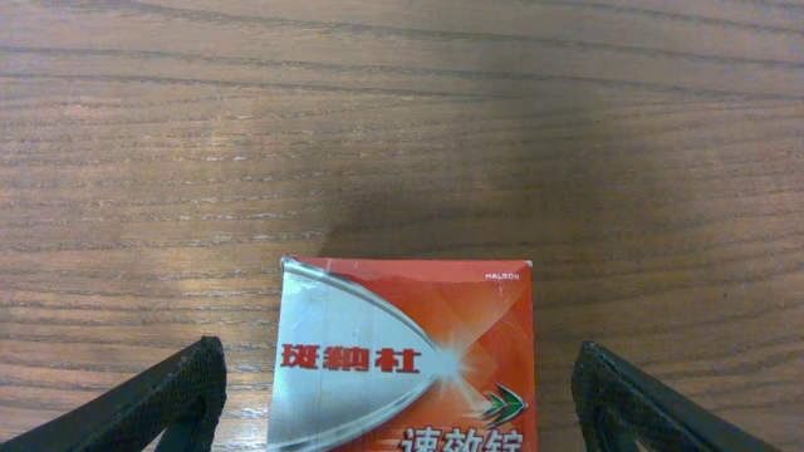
Q: How far is the red packet beyond where the jaws currently end, along the gripper axis in mm?
A: 7
Q: Where is the red packet left-right relative to the gripper fingers, and how far in mm?
A: 2 to the right
